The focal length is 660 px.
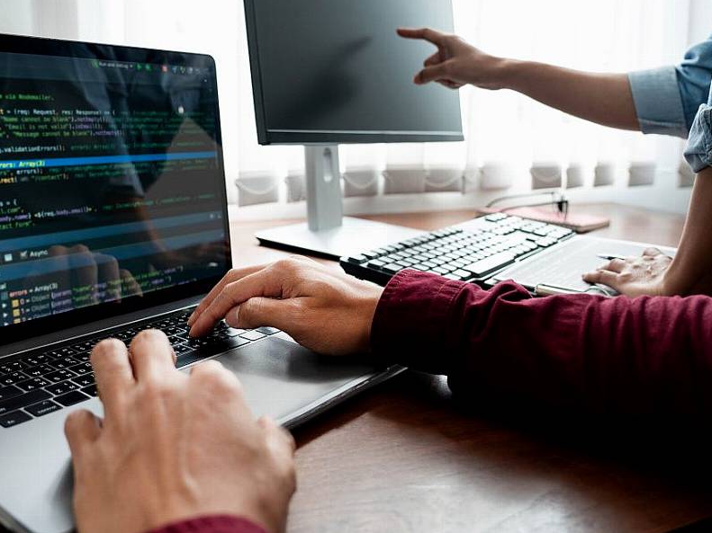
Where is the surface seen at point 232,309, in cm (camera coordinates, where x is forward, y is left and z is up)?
(60, 11, -4)

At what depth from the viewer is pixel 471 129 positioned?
162 cm

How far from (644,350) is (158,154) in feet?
1.67

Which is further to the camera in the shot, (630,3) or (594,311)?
(630,3)

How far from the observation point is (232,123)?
1.32 m

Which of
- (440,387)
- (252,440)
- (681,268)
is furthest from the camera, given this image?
(681,268)

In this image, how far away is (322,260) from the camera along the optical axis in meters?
1.05

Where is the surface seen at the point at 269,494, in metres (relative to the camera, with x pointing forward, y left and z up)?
(0.35, 0.05, -0.12)

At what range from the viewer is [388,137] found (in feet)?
3.93

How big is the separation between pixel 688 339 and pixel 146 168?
0.53 m

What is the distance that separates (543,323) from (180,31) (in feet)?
3.25

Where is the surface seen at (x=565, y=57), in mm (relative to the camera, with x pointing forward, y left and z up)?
(1711, -523, 526)

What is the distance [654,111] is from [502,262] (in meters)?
0.47

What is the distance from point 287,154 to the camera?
1.39 meters

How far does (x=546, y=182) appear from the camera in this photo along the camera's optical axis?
1.75 metres

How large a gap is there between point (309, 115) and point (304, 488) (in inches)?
28.9

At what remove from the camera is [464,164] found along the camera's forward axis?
164 centimetres

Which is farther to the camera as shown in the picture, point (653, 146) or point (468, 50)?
point (653, 146)

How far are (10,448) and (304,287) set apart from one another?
0.27m

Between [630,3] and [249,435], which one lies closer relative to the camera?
[249,435]

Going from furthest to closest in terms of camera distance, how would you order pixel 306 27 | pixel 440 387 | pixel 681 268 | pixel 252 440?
pixel 306 27 > pixel 681 268 > pixel 440 387 > pixel 252 440

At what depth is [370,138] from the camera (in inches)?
45.8

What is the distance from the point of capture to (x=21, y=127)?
588 mm
